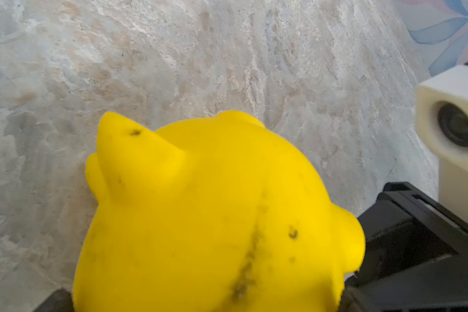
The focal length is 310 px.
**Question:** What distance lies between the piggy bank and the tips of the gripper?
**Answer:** roughly 2.2 centimeters

